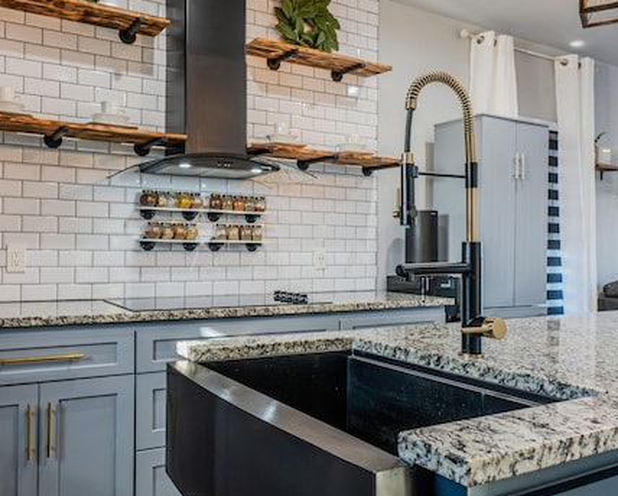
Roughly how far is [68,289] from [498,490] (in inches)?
103

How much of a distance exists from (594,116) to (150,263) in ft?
12.3

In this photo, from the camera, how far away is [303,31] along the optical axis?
11.6ft

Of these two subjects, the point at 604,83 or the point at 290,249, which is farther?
the point at 604,83

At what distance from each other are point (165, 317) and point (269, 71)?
1677 mm

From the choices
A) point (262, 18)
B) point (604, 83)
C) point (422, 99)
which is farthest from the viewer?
point (604, 83)

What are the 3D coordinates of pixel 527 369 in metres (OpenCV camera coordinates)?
(0.39, 0.21, 1.12)

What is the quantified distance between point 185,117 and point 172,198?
424 millimetres

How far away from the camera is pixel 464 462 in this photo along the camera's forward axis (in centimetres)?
62

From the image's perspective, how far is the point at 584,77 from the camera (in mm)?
4796

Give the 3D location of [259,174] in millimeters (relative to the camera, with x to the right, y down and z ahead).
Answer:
(-255, -377, 3226)

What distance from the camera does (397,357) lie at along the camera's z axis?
1343mm

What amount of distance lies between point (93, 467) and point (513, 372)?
5.92ft

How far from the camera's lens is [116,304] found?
9.14 ft

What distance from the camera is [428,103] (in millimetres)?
4196

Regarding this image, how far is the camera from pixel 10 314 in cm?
230

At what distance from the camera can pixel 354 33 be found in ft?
12.6

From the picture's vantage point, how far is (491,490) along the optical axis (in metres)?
0.65

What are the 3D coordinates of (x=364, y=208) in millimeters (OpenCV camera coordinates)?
(341, -239, 3880)

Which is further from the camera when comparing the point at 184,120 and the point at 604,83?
the point at 604,83

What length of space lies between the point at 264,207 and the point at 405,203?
219 cm

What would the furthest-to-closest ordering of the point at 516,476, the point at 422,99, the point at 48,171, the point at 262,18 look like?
the point at 422,99 > the point at 262,18 > the point at 48,171 > the point at 516,476

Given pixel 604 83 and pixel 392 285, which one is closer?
pixel 392 285
